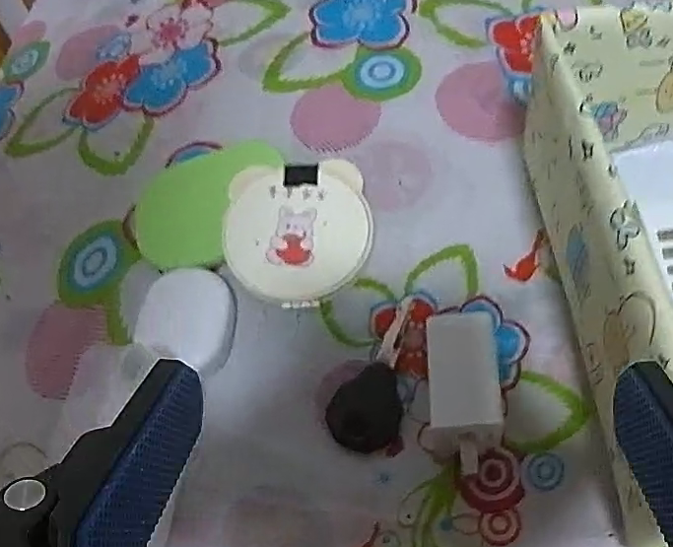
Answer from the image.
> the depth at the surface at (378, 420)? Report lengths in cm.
roughly 24.9 cm
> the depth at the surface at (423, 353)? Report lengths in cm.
roughly 26.5 cm
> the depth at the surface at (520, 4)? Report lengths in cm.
roughly 37.4 cm
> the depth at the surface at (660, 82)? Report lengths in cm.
roughly 24.1 cm
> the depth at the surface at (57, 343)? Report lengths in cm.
roughly 30.3 cm
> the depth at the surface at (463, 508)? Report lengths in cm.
roughly 22.8 cm
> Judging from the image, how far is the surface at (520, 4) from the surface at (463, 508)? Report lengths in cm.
roughly 32.4 cm
